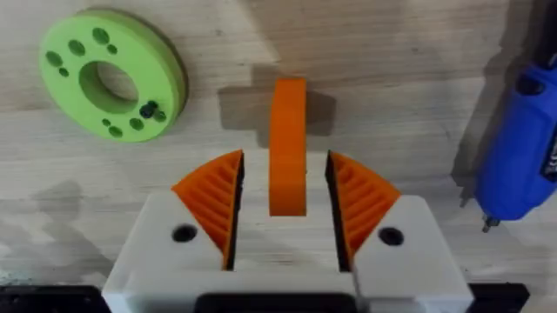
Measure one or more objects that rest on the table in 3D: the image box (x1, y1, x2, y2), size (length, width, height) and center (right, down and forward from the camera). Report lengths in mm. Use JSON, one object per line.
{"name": "orange plastic block", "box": [269, 78, 306, 216], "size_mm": [43, 19, 88], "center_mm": [7, -14, 190]}
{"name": "green plastic disc", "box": [40, 10, 187, 142], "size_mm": [86, 83, 29], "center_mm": [-106, -50, 208]}

